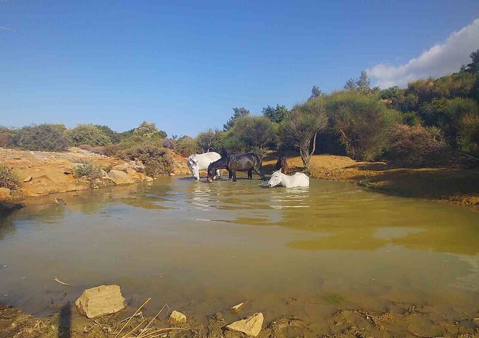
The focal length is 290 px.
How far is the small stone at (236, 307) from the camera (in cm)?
314.5
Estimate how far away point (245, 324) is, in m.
2.752
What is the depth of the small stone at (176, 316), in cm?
295.3
